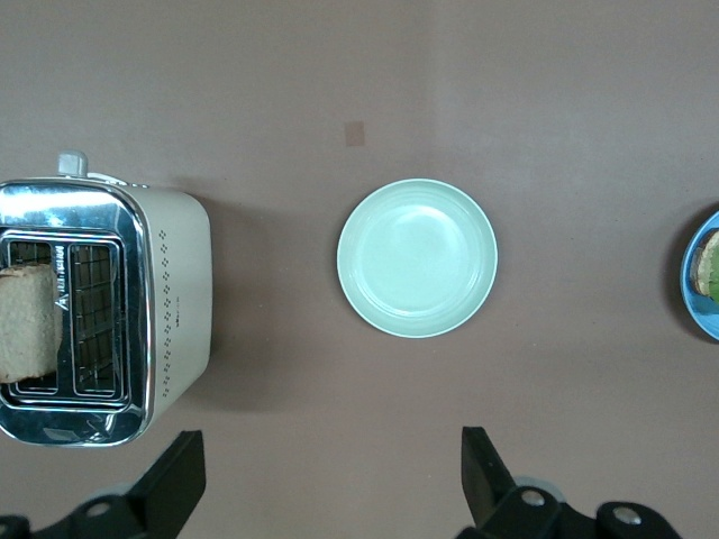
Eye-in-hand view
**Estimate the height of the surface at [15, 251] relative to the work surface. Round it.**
It's 7 inches up.

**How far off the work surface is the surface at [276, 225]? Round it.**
Its height is 0 inches.

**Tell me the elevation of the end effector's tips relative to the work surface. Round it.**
The tips are 16 inches up.

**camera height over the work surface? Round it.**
The camera is at 22 inches.

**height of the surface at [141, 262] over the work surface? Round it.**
It's 7 inches up.

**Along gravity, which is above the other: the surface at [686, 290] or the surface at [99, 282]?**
The surface at [99, 282] is higher.

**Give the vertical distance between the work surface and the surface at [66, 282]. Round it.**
It's 7 inches up.

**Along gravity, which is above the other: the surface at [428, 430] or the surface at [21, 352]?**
It's the surface at [21, 352].

